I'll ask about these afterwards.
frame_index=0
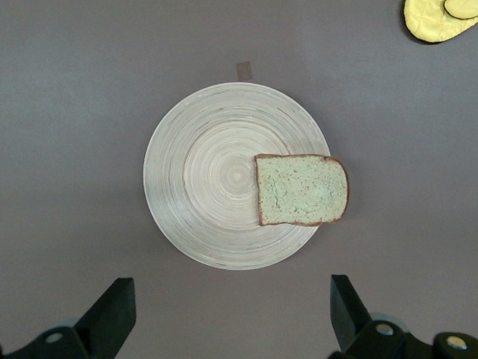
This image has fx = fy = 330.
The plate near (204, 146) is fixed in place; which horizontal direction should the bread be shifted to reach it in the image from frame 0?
Left

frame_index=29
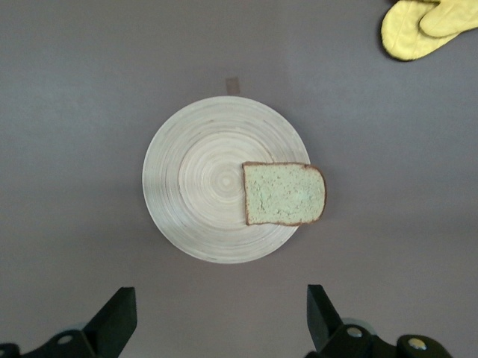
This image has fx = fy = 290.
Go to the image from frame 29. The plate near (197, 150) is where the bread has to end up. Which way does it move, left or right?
Left

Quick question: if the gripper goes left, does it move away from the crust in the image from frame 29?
Yep

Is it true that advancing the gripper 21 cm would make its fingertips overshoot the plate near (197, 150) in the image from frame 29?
Nope

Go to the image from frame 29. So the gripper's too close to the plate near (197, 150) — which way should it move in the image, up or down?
Down

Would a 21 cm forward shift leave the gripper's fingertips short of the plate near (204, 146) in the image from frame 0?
Yep

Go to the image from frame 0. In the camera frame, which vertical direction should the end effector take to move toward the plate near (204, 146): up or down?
Up

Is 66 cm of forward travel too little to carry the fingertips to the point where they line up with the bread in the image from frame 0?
Nope

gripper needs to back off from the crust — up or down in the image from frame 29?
Down

